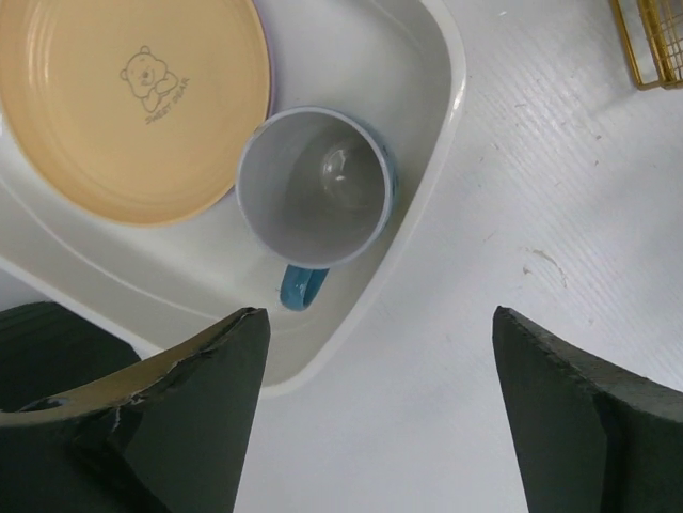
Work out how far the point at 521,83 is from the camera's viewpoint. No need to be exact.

Close to 29 cm.

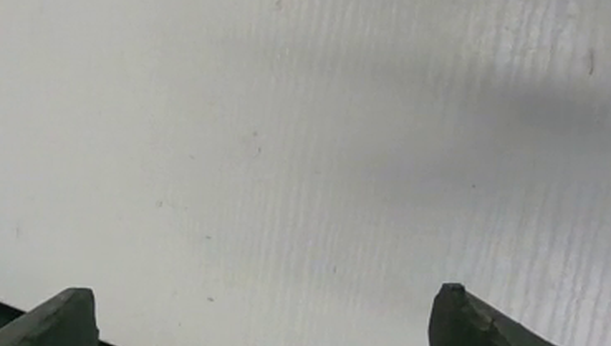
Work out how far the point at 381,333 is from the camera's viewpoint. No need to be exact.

Close to 29 cm.

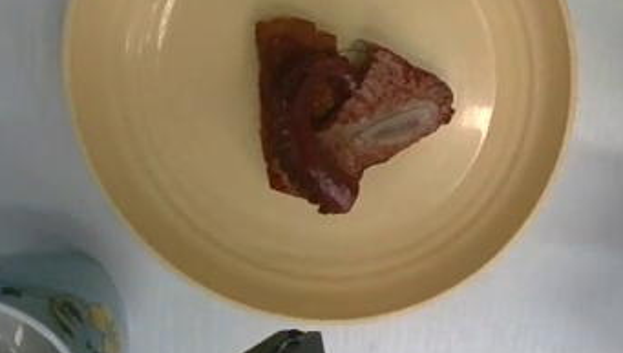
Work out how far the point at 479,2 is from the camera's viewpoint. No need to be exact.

Close to 34 cm.

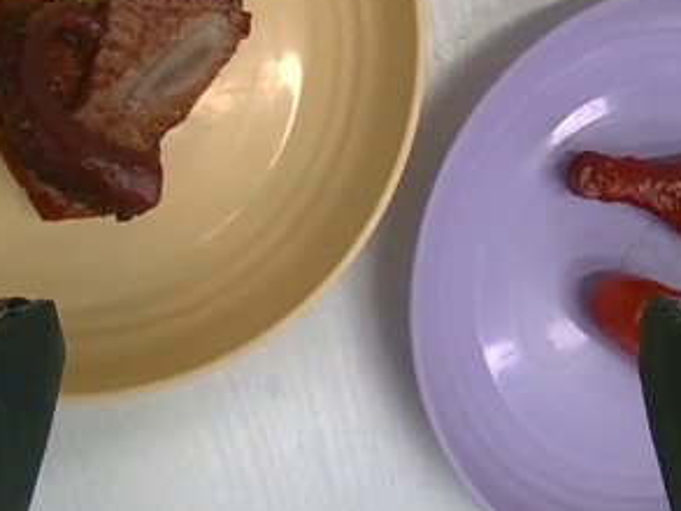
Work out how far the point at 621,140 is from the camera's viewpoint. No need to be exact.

Close to 34 cm.

